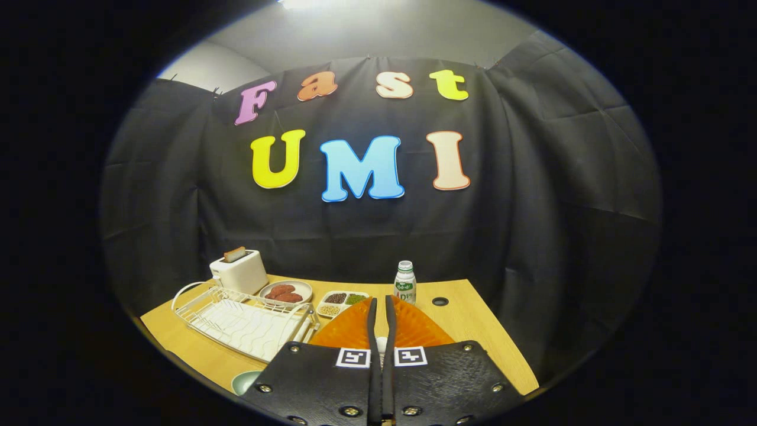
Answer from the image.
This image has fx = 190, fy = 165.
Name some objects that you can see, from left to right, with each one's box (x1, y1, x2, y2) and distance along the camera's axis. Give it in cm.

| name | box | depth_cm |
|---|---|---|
| white toaster | [209, 250, 268, 295] | 54.2 |
| colorful foam letter | [250, 130, 305, 189] | 76.2 |
| white plate | [258, 280, 312, 305] | 62.5 |
| colorful foam letter | [297, 71, 338, 101] | 70.8 |
| divided food tray | [316, 291, 370, 318] | 50.7 |
| colorful foam letter | [320, 135, 405, 202] | 76.4 |
| colorful foam letter | [376, 72, 413, 99] | 71.4 |
| white bottle | [393, 260, 417, 305] | 45.7 |
| colorful foam letter | [426, 131, 471, 191] | 75.7 |
| colorful foam letter | [429, 70, 468, 101] | 70.0 |

